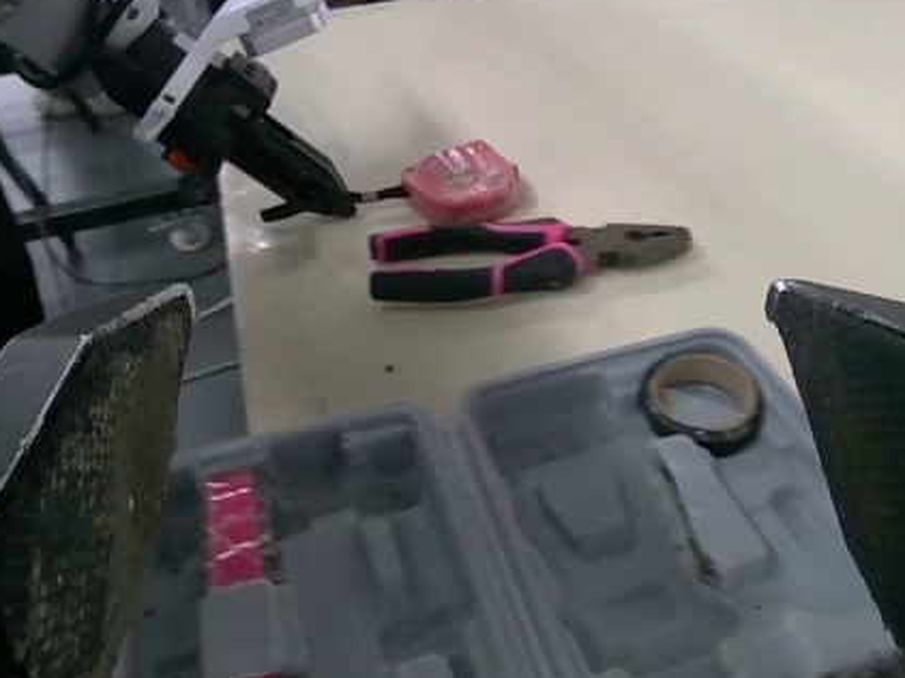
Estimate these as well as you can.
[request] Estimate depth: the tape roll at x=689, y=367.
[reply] ~32.1 cm.
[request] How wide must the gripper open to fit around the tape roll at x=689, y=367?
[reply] ~4.2 cm.
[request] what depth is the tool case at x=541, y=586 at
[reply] ~25.3 cm.
